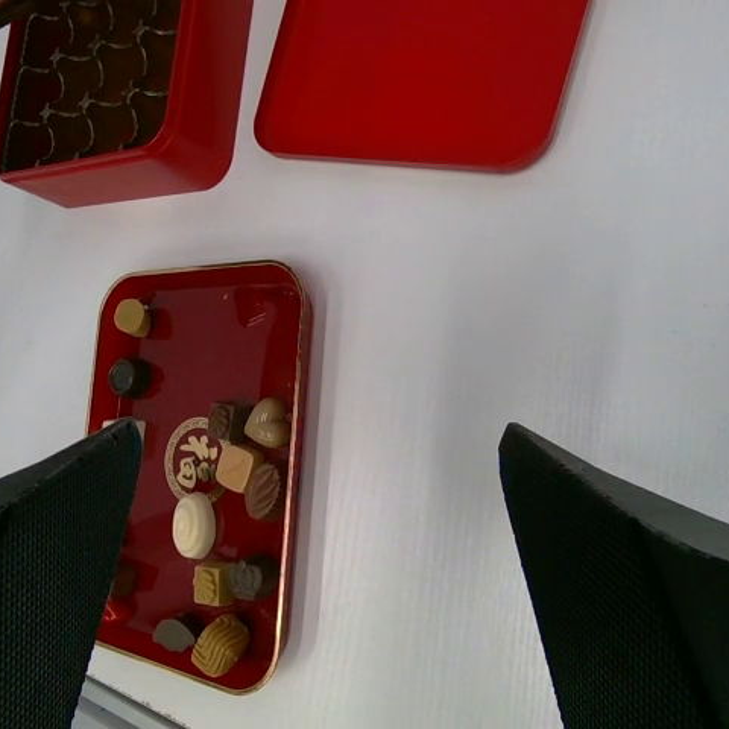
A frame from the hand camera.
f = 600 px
I need to move sideways to line up with the round white swirl at (193, 524), and the move is 3 in left.
Judging by eye, the round white swirl at (193, 524) is 14 in from the camera.
The red rectangular tray at (190, 155) lies ahead of the gripper tips, along the gripper axis, by 10 in.
The arm's lateral step to align the jaws with the red rectangular tray at (190, 155) is 3 in left.
To line up with the chocolate at (254, 577), the gripper must shift left.
